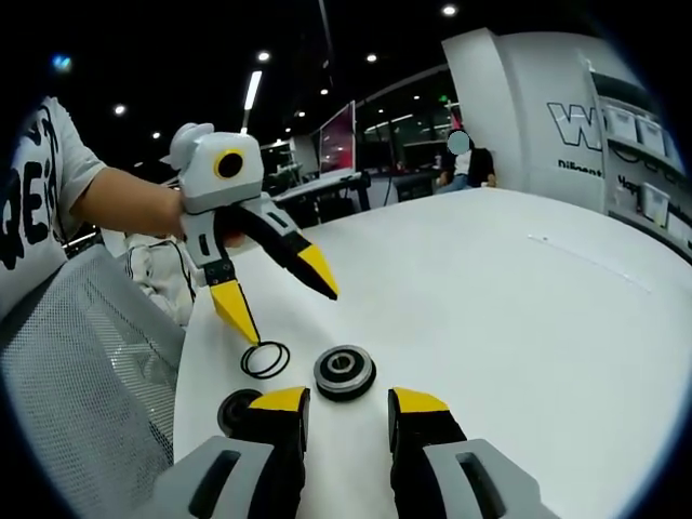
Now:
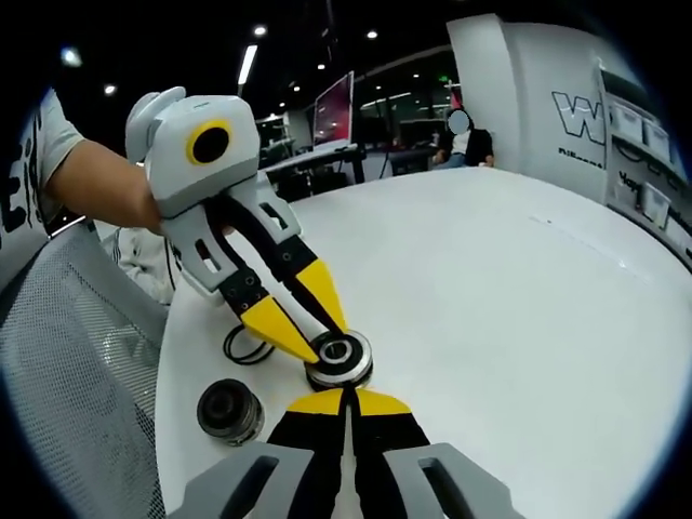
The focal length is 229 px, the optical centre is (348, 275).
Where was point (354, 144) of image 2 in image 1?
[358, 173]
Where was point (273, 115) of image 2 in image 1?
[279, 140]
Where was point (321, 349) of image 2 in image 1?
[329, 361]
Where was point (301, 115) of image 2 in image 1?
[307, 139]
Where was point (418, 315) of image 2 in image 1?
[418, 331]
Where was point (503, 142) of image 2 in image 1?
[503, 159]
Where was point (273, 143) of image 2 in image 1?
[280, 168]
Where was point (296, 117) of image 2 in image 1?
[302, 142]
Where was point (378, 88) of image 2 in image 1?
[381, 111]
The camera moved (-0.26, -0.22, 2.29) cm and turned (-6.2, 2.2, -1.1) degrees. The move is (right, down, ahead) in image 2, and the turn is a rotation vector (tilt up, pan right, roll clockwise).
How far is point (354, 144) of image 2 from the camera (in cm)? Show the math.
Same point in image 1: (358, 173)
Lens distortion: too large to triangulate
Depth by eye ~ 55.0 cm
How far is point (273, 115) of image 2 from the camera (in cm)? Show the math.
Same point in image 1: (279, 140)
Lens distortion: too large to triangulate
Depth by eye ~ 335.4 cm
